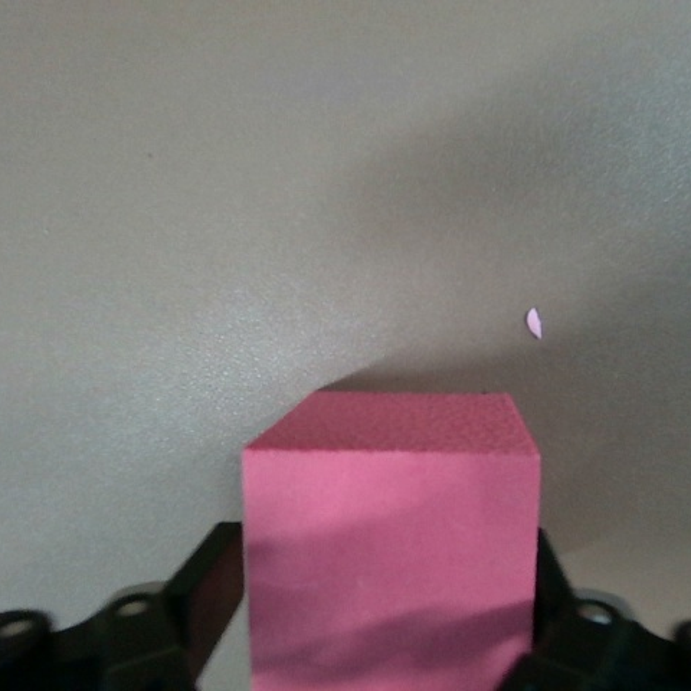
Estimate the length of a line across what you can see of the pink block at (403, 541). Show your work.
Physical size ≈ 5.9 cm
Endpoints: (245, 541), (536, 541)
Size in pixels = 536 − 245 = 291 px
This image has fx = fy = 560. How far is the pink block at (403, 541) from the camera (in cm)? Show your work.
Distance = focal length × physical size / size in pixels = 560 × 5.9 / 291 = 11.4 cm
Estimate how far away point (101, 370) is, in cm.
17.3
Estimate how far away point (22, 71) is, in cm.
16.2
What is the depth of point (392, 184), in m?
0.162
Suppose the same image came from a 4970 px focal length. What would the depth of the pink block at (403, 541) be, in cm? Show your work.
Distance = focal length × physical size / size in pixels = 4970 × 5.9 / 291 = 100.8 cm
